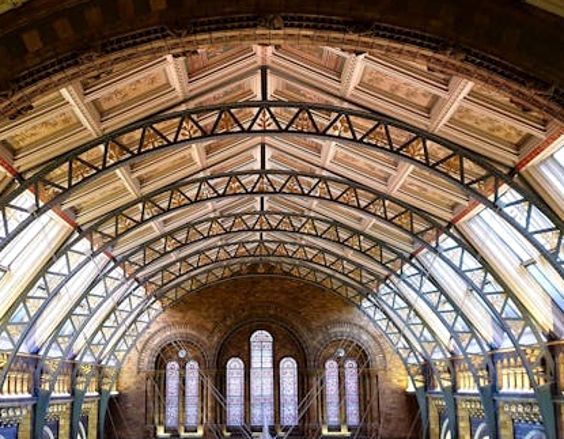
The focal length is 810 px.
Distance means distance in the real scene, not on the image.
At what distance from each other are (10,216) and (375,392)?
2802 centimetres

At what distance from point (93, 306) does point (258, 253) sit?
364 inches

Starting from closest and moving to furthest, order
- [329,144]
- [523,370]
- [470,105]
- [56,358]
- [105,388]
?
[470,105] → [329,144] → [523,370] → [56,358] → [105,388]

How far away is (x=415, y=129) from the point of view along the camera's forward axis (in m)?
15.9

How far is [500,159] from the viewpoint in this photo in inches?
651

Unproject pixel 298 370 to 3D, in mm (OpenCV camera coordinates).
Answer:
(878, 8149, 43643)

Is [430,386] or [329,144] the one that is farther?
[430,386]

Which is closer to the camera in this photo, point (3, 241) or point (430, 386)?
point (3, 241)

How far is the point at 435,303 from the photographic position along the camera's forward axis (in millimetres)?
31376

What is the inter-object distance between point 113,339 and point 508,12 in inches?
1138

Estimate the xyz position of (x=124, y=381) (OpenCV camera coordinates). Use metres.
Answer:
(-8.47, 8.69, 43.32)

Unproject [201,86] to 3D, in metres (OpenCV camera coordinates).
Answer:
(-1.66, -2.76, 16.68)

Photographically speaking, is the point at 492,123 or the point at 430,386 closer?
the point at 492,123

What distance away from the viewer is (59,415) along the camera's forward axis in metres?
32.3

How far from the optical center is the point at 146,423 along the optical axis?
43.0 meters

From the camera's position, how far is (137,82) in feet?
51.2

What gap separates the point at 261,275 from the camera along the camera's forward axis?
142 ft

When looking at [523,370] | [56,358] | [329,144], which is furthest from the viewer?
[56,358]

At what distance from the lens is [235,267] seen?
42621 millimetres

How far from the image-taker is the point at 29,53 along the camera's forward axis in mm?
11041

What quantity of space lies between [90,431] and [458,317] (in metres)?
18.8

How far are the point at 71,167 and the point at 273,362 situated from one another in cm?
2867

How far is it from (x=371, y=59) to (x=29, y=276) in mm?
12307
